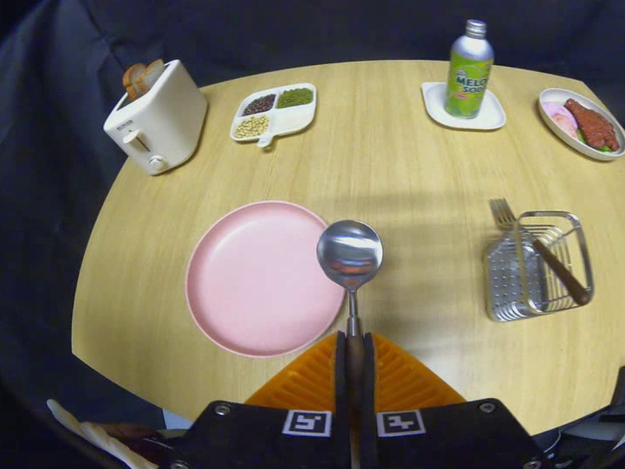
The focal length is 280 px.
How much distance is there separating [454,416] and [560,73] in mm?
886

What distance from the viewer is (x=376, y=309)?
29.0 centimetres

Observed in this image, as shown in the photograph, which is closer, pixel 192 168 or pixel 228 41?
pixel 192 168

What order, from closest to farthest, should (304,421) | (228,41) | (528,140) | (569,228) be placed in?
(304,421), (569,228), (528,140), (228,41)

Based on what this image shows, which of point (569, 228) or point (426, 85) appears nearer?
point (569, 228)

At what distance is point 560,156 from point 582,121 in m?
0.119

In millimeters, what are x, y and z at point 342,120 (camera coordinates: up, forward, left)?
(218, 436, -46)

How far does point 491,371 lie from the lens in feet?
0.727

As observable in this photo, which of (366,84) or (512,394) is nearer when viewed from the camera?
(512,394)

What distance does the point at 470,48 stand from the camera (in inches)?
9.75

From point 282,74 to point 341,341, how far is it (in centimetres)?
65.3

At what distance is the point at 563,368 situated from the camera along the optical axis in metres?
0.189

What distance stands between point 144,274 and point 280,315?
240 mm

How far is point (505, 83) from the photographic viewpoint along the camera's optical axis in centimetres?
39.7

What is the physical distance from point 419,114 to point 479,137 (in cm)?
11.0

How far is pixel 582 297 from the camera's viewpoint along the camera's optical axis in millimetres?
138

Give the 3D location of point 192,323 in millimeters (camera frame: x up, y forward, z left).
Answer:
(-132, 330, 159)

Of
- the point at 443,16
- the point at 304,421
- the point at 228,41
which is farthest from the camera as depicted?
the point at 228,41

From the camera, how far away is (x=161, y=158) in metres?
0.435

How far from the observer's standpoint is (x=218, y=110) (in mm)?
538

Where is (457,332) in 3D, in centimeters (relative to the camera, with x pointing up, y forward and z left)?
(-12.1, 25.3, -14.7)

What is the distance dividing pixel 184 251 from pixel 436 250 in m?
0.337

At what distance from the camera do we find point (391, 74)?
1.563ft
